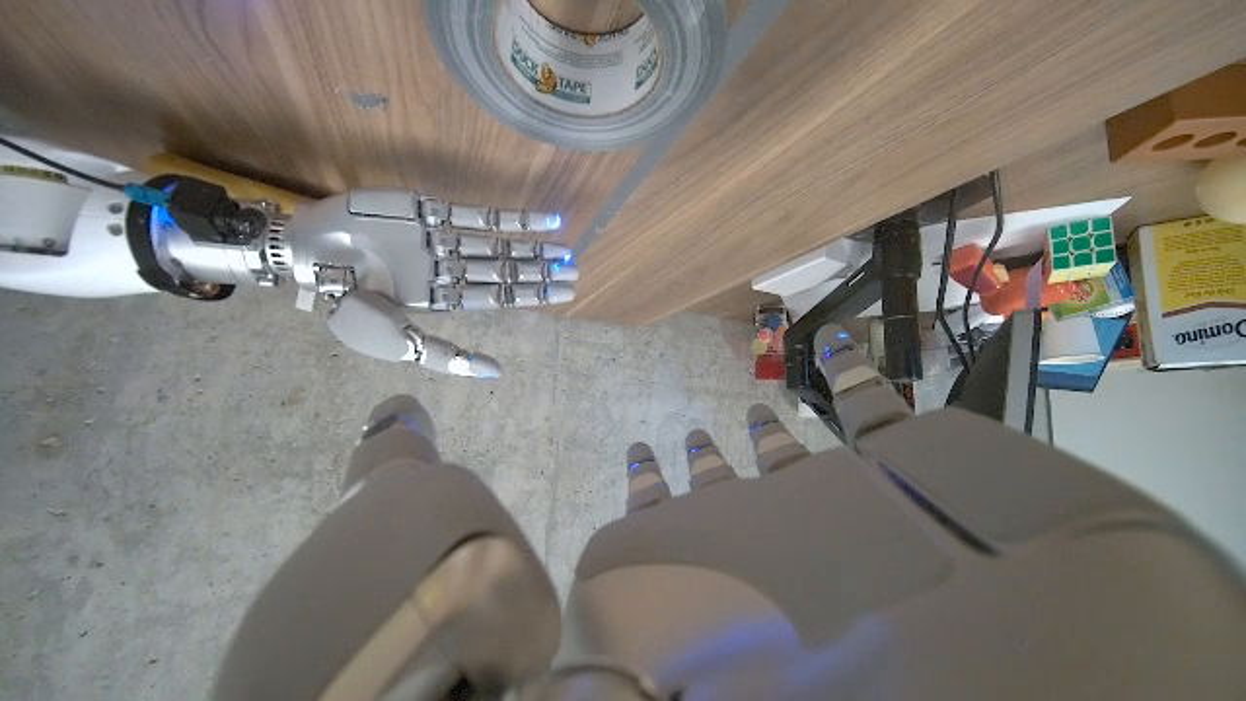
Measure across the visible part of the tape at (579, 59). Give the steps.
Physical size ≈ 13.2 cm
Opposite edges: (454, 75), (719, 75)
Size in pixels = 719 − 454 = 265 px
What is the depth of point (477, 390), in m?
0.815
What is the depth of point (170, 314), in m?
0.651
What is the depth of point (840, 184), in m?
0.386
